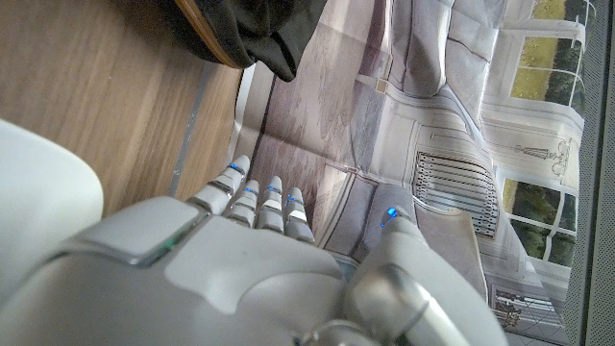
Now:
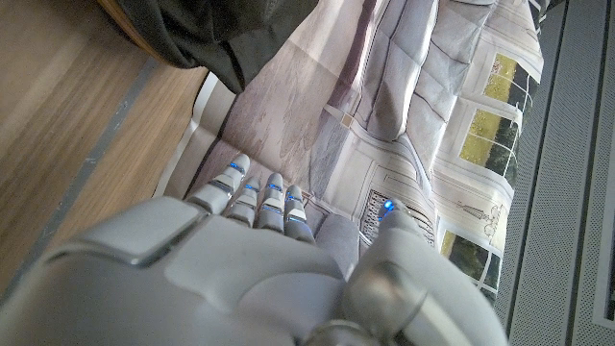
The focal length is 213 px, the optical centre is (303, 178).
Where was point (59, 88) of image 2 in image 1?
[153, 112]
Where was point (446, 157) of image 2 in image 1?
[494, 100]
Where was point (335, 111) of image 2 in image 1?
[368, 79]
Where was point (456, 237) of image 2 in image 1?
[519, 184]
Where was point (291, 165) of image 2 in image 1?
[333, 144]
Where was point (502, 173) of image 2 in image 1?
[567, 102]
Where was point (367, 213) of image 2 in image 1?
[418, 176]
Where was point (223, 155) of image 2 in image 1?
[269, 148]
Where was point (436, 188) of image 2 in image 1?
[488, 137]
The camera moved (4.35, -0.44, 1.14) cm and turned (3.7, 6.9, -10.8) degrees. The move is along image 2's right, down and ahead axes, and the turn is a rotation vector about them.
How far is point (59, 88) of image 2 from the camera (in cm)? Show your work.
Match in image 1: (153, 112)
Lens distortion: small, but non-square pixels can throw off triangulation
Estimated depth ≈ 15.8 cm
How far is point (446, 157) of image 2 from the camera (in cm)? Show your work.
Match in image 1: (494, 100)
Lens distortion: small
With the camera's turn undone = (494, 100) rotated by (-3.7, -6.9, 10.8) degrees = (458, 152)
Parallax in x = 458 - 446 = 12 px
Pixels from centre = 458 - 303 = 155 px
Depth = (focal length * move right - pixels from centre * move ahead) / parallax = (213 * 4.35 - 155 * 1.14) / 12 = (926.55 - 176.7) / 12 = 749.85 / 12 = 62.5 cm
